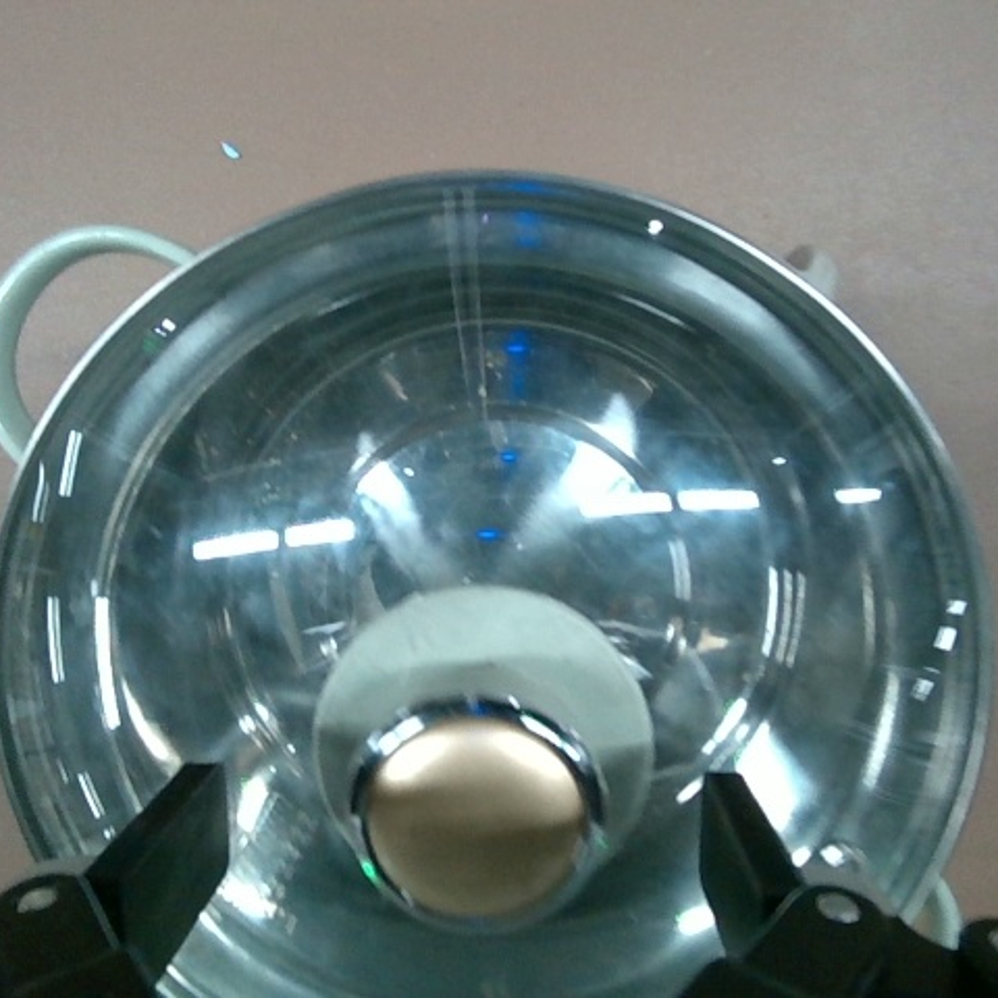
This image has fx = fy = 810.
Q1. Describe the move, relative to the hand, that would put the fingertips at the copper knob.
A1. Estimate: 0.003m right, 0.014m up and 0.027m back.

